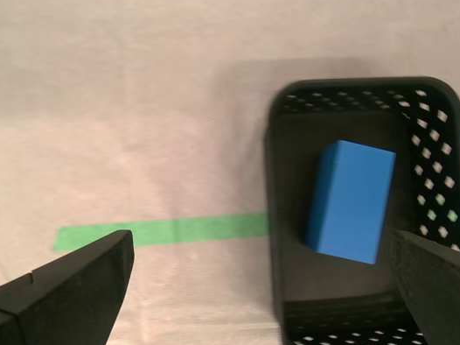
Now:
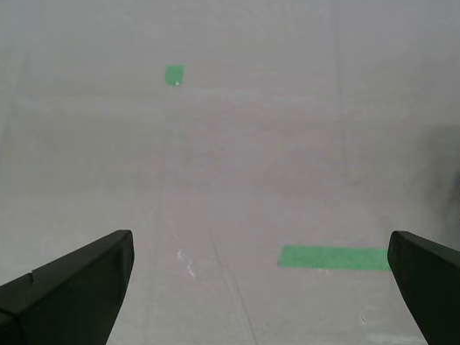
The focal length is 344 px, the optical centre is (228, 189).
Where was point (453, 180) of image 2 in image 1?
[253, 130]
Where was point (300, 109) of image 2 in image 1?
[71, 54]
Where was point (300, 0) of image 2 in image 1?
out of view
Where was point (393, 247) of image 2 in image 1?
on the gripper
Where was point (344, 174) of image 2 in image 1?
[125, 135]
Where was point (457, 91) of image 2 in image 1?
[268, 13]
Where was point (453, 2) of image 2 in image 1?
out of view
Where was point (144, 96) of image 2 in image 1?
out of view
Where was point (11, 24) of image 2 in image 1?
out of view
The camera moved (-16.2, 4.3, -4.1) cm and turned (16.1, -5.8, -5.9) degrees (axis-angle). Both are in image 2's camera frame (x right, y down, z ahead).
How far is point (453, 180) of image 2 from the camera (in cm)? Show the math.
Match in image 1: (253, 130)
Lens distortion: small
Corrected for the turn = (253, 130) rotated by (-16.1, 5.8, 5.9) degrees = (289, 232)
Shift in x = 289 - 453 = -164 px
Pixels from centre = 289 - 228 = 61 px
Depth = (focal length * move right - pixels from centre * move ahead) / shift = (344 * (-16.2) - 61 * (-4.1)) / (-164) = (-5572.8 - (-250.1)) / (-164) = -5322.7 / (-164) = 32.5 cm
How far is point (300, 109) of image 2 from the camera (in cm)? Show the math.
Match in image 1: (71, 54)
Lens distortion: small
Corrected for the turn = (71, 54) rotated by (-16.1, 5.8, 5.9) degrees = (129, 148)
Shift in x = 129 - 300 = -171 px
Pixels from centre = 129 - 228 = -99 px
Depth = (focal length * move right - pixels from centre * move ahead) / shift = (344 * (-16.2) - (-99) * (-4.1)) / (-171) = (-5572.8 - 405.9) / (-171) = -5978.7 / (-171) = 35.0 cm
